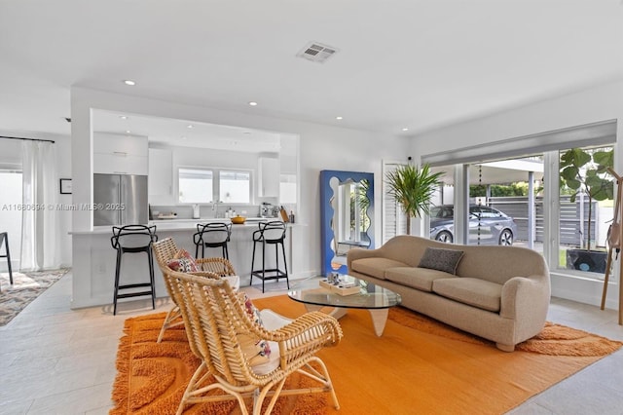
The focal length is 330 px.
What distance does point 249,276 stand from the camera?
16.7 ft

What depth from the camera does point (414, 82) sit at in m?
3.75

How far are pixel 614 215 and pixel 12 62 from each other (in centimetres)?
665

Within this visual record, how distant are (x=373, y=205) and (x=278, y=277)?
2.39 meters

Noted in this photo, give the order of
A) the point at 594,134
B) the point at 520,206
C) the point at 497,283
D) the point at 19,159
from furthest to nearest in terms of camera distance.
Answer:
the point at 19,159 → the point at 520,206 → the point at 594,134 → the point at 497,283

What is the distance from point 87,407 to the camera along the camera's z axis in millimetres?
2012

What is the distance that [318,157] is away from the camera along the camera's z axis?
5.69 meters

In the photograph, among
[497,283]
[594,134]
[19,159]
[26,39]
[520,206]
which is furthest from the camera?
[19,159]

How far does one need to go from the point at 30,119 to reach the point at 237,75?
4122 mm

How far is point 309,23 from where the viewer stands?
8.32 ft

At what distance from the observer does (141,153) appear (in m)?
6.43

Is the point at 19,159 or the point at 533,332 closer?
the point at 533,332

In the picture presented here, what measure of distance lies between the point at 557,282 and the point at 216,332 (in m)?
4.75

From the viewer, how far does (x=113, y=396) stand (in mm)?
2113

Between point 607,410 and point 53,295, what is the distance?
5887 mm

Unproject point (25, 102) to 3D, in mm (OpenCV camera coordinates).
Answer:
(-3910, -1432, 4457)

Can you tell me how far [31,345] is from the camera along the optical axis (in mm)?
2881

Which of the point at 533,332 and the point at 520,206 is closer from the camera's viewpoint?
the point at 533,332

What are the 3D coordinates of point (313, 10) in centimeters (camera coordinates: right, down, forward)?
(2, -142, 235)

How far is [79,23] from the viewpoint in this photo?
255 cm

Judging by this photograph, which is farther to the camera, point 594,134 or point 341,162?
point 341,162

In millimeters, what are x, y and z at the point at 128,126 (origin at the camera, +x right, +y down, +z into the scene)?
(-3220, -1426, 5715)

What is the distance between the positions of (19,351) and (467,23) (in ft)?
15.0
